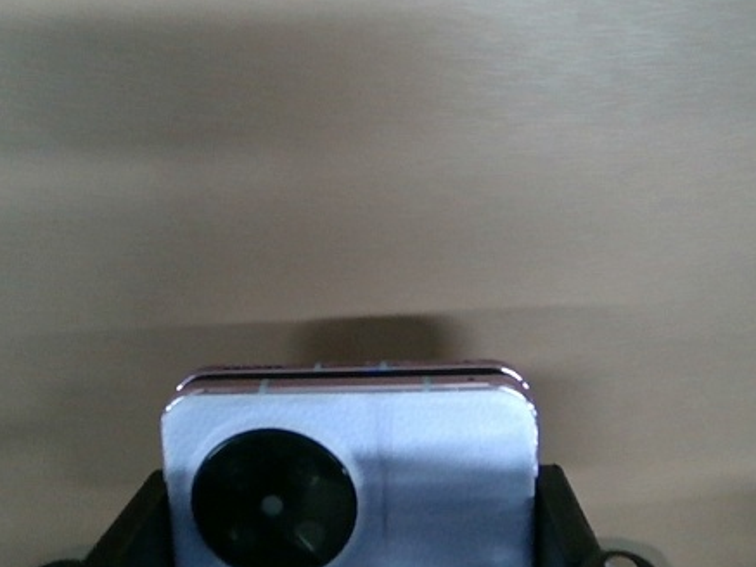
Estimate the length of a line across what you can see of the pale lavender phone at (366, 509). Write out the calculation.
Real span ≈ 6.9 cm
Edges: (173, 514), (531, 506)
Span in pixels = √((531 − 173)² + (514 − 506)²) = 358 px
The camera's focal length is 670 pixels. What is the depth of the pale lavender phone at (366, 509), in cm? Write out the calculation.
Distance = focal length × real span ÷ span in pixels = 670 × 6.9 ÷ 358 = 12.9 cm
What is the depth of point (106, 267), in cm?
15.9
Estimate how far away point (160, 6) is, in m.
0.144
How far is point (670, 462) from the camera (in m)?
0.180
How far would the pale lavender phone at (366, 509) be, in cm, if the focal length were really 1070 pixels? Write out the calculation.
Distance = focal length × real span ÷ span in pixels = 1070 × 6.9 ÷ 358 = 20.6 cm
